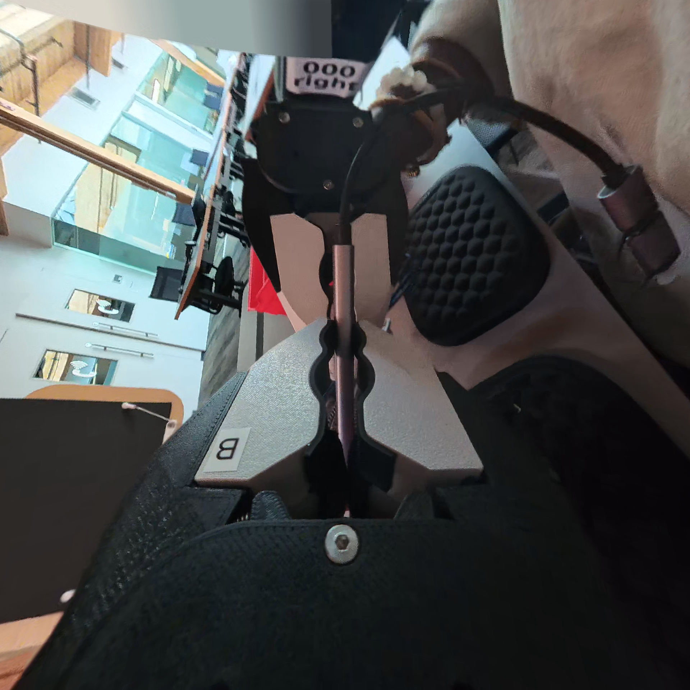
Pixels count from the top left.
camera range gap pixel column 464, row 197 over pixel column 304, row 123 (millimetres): 124
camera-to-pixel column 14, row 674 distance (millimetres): 1542
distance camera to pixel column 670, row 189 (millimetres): 134
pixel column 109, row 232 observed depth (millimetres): 4716
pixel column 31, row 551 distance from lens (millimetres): 388
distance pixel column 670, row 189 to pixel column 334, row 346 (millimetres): 172
